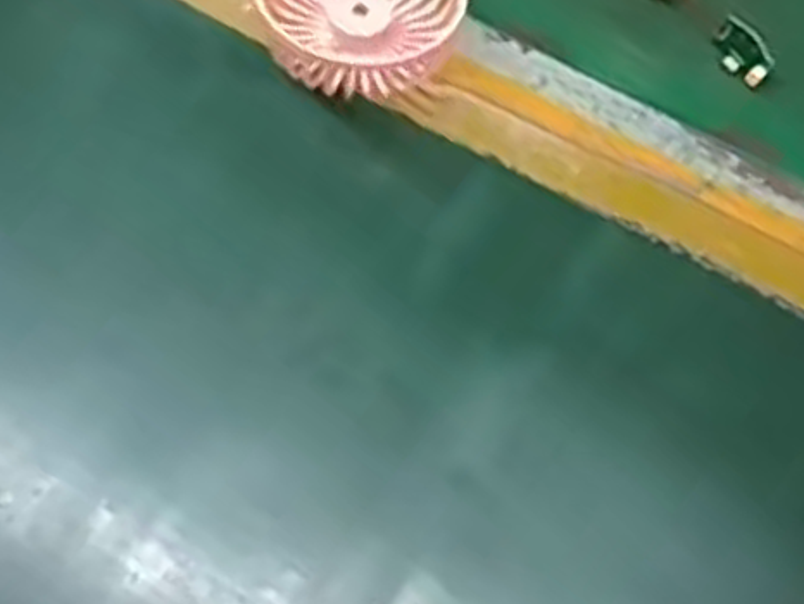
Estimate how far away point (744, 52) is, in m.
0.53
